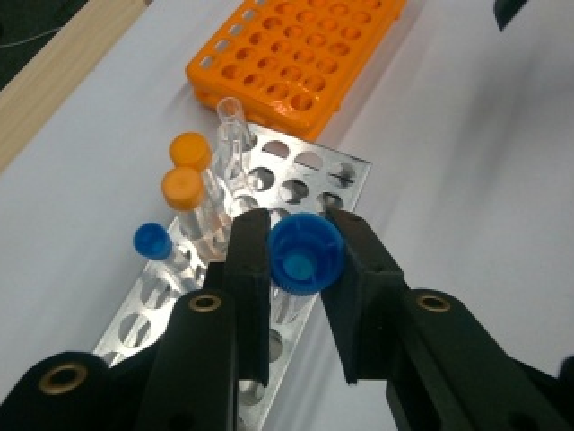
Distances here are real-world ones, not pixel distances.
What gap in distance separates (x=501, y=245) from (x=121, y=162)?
0.329m

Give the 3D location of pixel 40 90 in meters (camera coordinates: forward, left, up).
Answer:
(0.407, 0.271, 0.137)

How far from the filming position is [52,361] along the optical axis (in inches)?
2.31

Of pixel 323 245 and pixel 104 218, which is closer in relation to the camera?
pixel 323 245

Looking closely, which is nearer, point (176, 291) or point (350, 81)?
point (176, 291)

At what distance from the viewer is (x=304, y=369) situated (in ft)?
0.905

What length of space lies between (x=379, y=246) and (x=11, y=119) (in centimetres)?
44.8

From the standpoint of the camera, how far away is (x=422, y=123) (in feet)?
1.201

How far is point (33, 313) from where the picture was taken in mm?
287

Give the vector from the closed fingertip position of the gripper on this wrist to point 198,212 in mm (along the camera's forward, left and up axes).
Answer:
(91, 49, 9)

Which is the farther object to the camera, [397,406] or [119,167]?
[119,167]

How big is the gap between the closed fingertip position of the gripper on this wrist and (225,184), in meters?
0.148

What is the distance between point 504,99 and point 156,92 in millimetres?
333

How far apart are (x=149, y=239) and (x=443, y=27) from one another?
1.271 ft

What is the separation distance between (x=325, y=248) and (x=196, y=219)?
133mm

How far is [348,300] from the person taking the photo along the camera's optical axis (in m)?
0.084

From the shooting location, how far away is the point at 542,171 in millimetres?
347

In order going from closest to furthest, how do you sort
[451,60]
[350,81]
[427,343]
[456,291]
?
[427,343] < [456,291] < [350,81] < [451,60]

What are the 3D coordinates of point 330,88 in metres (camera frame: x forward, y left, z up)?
(0.319, -0.035, 0.103)

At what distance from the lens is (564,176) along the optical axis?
34.5cm

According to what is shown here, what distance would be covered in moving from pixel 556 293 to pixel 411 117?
0.604 ft

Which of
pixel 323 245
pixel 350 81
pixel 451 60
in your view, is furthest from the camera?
pixel 451 60

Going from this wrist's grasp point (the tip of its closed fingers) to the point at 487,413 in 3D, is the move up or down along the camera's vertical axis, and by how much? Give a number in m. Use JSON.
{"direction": "down", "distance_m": 0.017}

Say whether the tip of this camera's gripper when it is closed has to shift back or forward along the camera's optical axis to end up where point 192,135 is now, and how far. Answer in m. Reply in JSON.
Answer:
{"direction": "forward", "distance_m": 0.089}

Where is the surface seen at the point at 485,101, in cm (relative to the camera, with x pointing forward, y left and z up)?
(37.7, -18.5, 10.7)

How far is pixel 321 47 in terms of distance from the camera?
33.8 centimetres

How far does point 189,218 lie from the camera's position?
0.207 m
